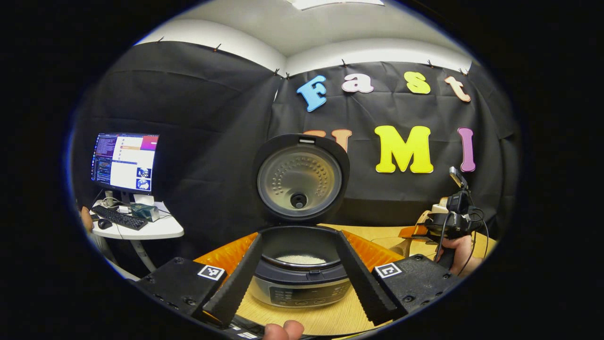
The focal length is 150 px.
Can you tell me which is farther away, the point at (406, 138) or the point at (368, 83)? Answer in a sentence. It's the point at (368, 83).
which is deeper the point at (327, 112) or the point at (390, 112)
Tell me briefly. The point at (327, 112), I'd say.
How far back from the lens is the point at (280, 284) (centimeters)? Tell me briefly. Roughly 13.9 centimeters.
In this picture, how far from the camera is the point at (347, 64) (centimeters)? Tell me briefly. Around 87.6 centimeters.
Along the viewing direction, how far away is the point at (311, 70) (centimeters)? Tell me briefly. 107.5 centimeters, roughly.
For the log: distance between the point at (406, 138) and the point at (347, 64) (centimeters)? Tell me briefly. About 82.9 centimeters.
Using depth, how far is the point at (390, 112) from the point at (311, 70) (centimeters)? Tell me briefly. About 86.8 centimeters apart.
